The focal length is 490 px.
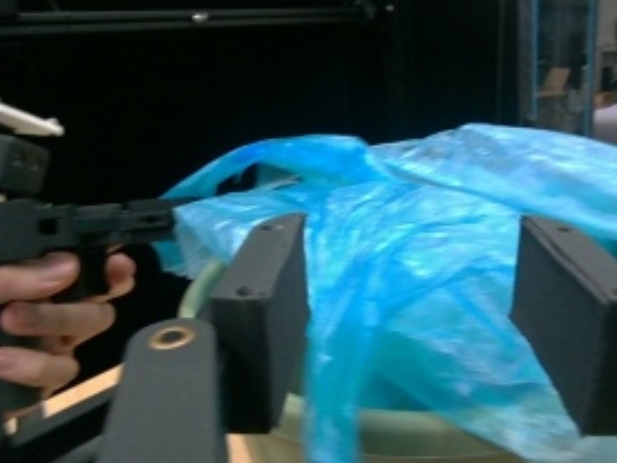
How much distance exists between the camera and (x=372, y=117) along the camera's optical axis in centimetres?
157.7

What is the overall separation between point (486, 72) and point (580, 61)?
58.9 cm

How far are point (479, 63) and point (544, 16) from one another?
321mm

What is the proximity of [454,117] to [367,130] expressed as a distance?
0.285 metres

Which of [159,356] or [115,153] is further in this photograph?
[115,153]

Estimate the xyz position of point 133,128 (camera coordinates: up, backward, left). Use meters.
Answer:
(0.243, -1.197, 0.406)

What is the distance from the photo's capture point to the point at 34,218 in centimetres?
26.4

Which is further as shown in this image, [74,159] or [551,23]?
[551,23]

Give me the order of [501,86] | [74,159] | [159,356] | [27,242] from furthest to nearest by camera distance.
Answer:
[501,86]
[74,159]
[27,242]
[159,356]

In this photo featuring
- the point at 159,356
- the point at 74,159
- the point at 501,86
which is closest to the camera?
the point at 159,356

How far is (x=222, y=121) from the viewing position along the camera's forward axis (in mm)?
1319

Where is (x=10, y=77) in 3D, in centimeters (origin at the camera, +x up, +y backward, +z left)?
(31.3, -105.8, 59.8)

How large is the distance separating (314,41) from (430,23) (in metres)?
0.360

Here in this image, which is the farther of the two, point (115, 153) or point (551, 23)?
point (551, 23)

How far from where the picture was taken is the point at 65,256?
27.5 cm

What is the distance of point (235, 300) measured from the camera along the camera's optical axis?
0.076 meters

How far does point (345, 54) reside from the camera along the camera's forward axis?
4.812ft

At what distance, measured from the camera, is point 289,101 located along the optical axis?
141.0 cm

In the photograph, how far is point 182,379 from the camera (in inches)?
2.58

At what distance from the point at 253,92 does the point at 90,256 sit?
1.109m

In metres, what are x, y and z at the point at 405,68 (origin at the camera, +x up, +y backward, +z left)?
(0.520, -1.510, -0.311)

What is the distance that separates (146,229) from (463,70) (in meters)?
1.319

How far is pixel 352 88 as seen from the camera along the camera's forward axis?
150.9cm
